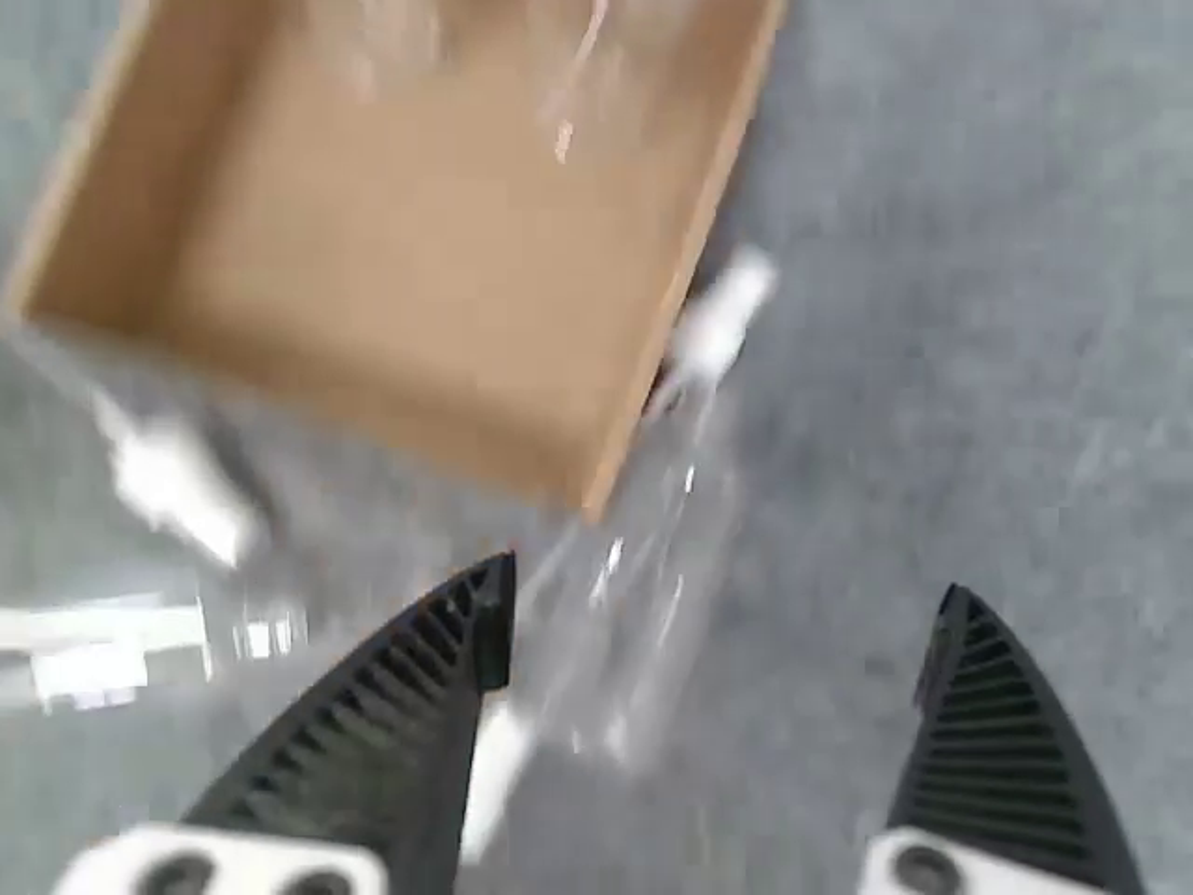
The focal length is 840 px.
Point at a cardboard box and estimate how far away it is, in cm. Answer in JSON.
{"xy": [375, 261], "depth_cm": 26.4}
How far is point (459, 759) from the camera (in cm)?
10.3
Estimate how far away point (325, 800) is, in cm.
8.4
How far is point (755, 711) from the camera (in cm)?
26.4
